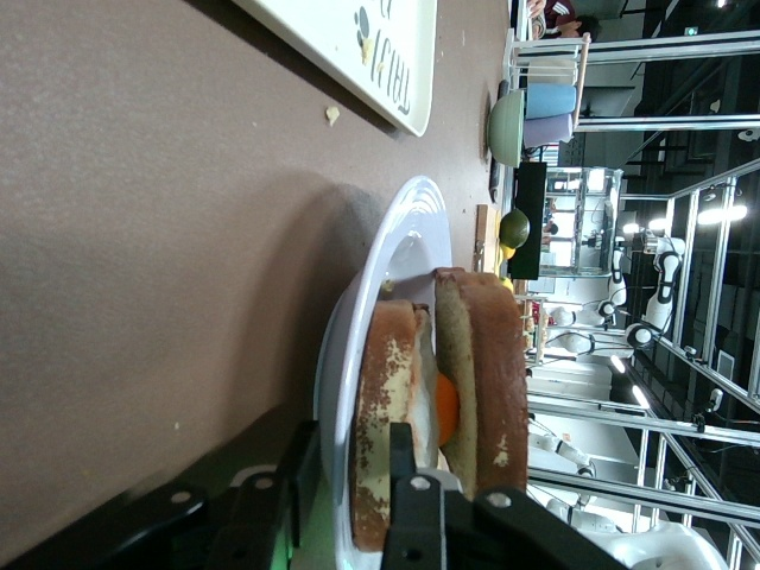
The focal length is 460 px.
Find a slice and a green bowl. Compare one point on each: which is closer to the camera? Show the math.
Slice: pixel (479, 327), depth ≈ 17.7 cm
Green bowl: pixel (507, 113), depth ≈ 79.5 cm
Depths: 17.7 < 79.5
Closer to the camera: slice
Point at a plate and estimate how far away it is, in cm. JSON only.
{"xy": [420, 249], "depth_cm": 27.3}
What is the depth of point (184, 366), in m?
0.127
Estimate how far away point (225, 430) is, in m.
0.147
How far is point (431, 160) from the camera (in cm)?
40.9
